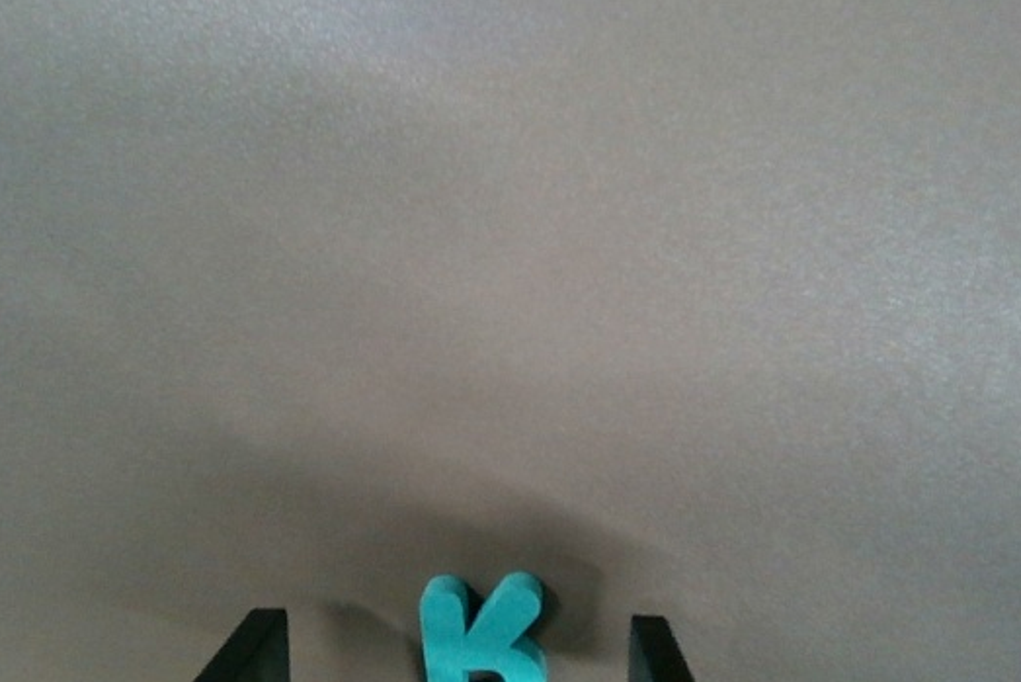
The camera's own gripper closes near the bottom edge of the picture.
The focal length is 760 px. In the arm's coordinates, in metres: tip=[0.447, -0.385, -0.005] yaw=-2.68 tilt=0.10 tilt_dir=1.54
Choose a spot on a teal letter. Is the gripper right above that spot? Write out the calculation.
Teal letter: pixel (485, 665)
Going straight down, the gripper lands at: (458, 666)
Error right in the picture ≈ 0.006 m
Error up in the picture ≈ 0.006 m
Picture right, in the arm's axes = (cos(yaw), sin(yaw)) = (cos(-2.68), sin(-2.68)) = (-0.895, -0.445)
Picture up, in the arm's axes = (-sin(yaw), cos(yaw)) = (0.445, -0.895)
Move = error right × picture right + error up × picture up = 0.006 × (-0.895, -0.445) + 0.006 × (0.445, -0.895) = (-0.003, -0.008) m
Goal = tip + move = (0.447, -0.385) + (-0.003, -0.008) = (0.444, -0.393) m
Length of the move = √((-0.003)² + (-0.008)²) = 0.009 m
Lined up (within 0.02 m)? 0.009 < 0.02, so yes
